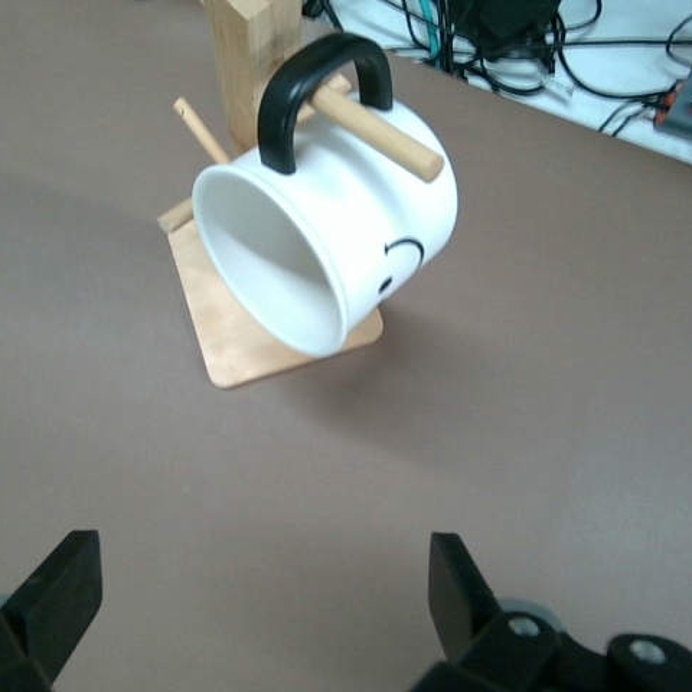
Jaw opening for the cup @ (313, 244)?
It measures about 12 cm.
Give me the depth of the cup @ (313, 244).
I'd estimate 21 cm.
